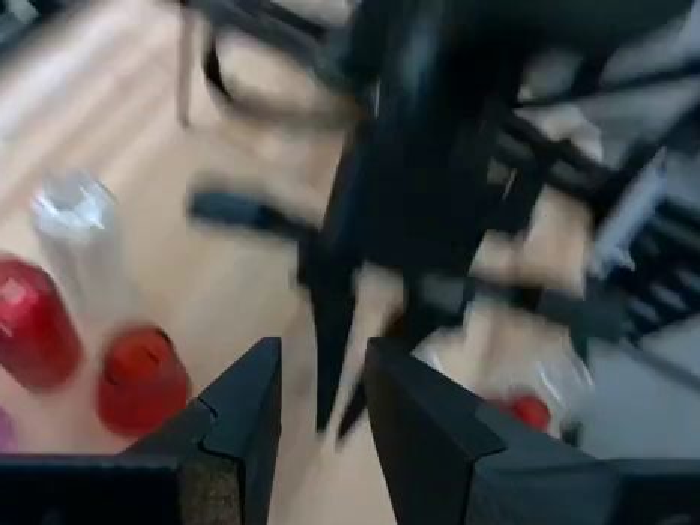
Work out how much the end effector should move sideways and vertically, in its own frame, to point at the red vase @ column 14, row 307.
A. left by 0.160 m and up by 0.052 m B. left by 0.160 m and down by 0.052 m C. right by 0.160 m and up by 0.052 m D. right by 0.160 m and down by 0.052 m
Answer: B.
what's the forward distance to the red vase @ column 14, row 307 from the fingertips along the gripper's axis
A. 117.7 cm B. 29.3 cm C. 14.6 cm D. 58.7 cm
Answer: C.
